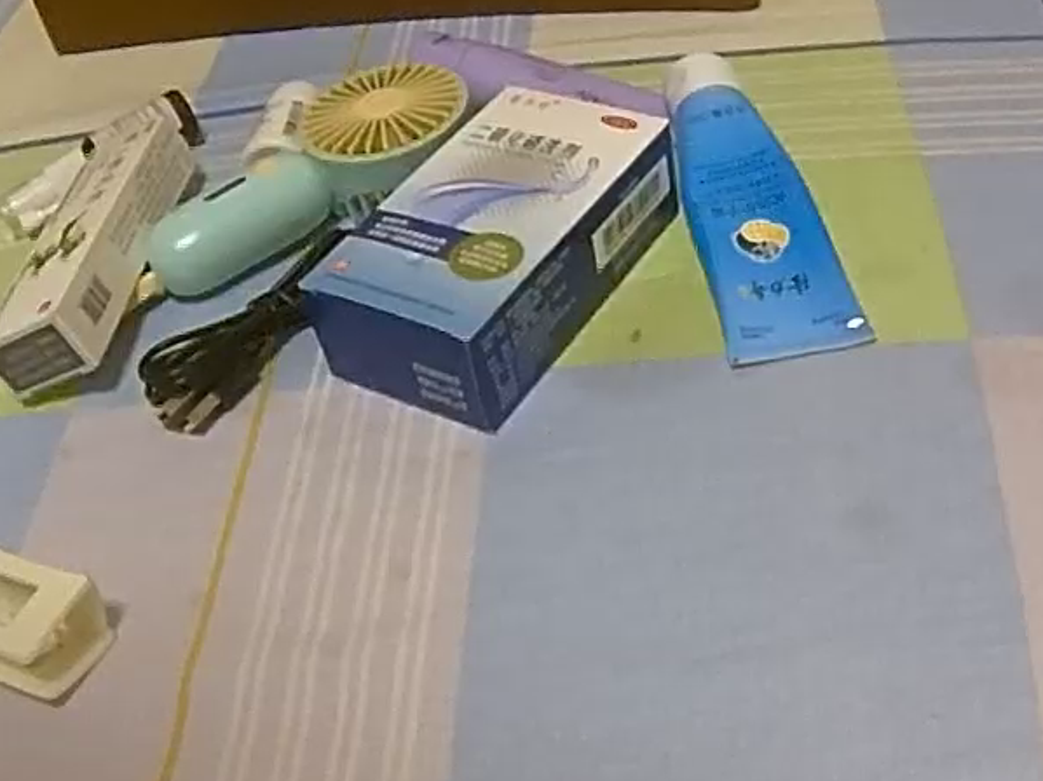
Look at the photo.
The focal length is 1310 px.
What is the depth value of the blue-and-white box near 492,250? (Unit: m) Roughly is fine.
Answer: 0.38 m.
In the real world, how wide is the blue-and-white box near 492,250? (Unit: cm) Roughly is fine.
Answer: 7 cm.
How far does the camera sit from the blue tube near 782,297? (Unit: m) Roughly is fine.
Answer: 0.40 m.
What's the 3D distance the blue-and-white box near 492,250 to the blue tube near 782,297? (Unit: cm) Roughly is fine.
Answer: 9 cm.
